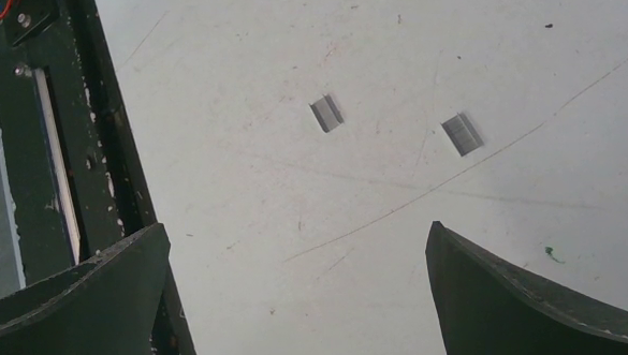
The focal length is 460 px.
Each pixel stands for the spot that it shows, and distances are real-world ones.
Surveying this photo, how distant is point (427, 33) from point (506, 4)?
52mm

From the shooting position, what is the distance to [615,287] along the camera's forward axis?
0.833ft

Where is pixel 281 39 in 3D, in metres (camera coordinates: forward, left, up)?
(0.369, 0.026, 0.110)

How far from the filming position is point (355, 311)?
11.95 inches

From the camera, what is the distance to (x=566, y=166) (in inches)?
10.84

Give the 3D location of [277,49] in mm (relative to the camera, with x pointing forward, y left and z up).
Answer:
(368, 29, 101)

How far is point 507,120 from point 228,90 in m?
0.21

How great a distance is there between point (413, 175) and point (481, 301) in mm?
206

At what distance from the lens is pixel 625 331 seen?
2.78 inches

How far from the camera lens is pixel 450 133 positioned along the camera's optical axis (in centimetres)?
30.5

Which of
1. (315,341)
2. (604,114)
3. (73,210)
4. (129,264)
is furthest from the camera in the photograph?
(73,210)

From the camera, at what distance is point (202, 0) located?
1.344 feet

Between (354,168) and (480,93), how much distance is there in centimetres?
9.5

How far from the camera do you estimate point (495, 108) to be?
0.30 metres

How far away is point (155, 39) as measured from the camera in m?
0.42

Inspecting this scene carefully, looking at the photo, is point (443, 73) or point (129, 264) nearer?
point (129, 264)

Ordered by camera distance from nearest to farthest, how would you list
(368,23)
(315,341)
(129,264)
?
1. (129,264)
2. (315,341)
3. (368,23)

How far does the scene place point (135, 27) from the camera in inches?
17.09

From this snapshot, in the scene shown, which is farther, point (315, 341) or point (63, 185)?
point (63, 185)

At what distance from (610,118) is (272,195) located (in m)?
0.22

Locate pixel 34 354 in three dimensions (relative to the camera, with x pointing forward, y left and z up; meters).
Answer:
(0.073, 0.046, -0.029)

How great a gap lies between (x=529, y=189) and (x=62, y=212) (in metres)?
0.39

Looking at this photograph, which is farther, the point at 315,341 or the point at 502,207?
the point at 315,341
